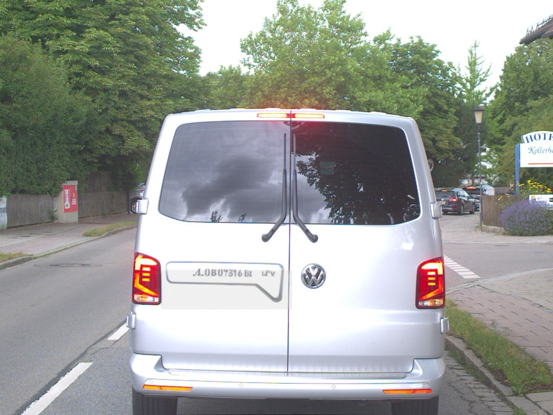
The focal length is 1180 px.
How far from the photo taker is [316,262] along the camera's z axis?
643 centimetres

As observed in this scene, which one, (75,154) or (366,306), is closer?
(366,306)

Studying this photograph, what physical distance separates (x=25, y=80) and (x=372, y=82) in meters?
47.9

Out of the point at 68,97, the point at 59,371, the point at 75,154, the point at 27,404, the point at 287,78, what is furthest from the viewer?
the point at 287,78

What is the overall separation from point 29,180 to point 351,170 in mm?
31750

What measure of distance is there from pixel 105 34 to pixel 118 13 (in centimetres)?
234

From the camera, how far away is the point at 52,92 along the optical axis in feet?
110

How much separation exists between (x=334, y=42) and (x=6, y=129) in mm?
46834

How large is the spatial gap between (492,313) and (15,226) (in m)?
24.4

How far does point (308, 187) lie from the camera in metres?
6.52

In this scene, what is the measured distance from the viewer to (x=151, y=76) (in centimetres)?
4623

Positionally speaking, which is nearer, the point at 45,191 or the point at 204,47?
the point at 45,191

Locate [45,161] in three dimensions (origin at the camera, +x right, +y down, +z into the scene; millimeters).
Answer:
(-7669, -1515, 39300)

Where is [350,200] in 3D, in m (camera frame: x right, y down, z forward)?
(0.41, -0.04, 6.47)

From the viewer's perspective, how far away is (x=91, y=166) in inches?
1786

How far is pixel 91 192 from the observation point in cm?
4708

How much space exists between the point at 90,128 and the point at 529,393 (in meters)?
37.0

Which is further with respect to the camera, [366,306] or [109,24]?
[109,24]

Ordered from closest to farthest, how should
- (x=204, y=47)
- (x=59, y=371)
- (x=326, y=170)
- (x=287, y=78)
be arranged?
(x=326, y=170) → (x=59, y=371) → (x=204, y=47) → (x=287, y=78)

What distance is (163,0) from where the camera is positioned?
159 ft

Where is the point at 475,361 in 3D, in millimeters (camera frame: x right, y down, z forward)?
(1690, 1297, 10052)

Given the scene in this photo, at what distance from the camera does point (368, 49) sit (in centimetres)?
7973

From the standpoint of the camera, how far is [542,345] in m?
10.8
